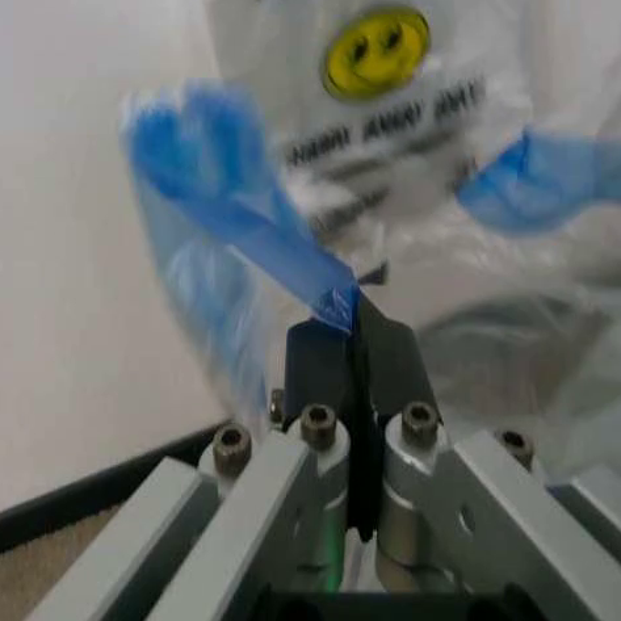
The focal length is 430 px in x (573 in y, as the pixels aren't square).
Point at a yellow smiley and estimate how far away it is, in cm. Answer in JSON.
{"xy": [378, 51], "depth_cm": 43.9}
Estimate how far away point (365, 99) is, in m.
0.453
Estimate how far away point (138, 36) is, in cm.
41.1
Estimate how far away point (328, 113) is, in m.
0.454
